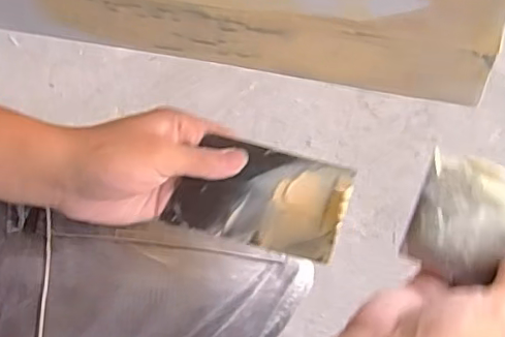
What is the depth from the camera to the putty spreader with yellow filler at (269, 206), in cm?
42.5
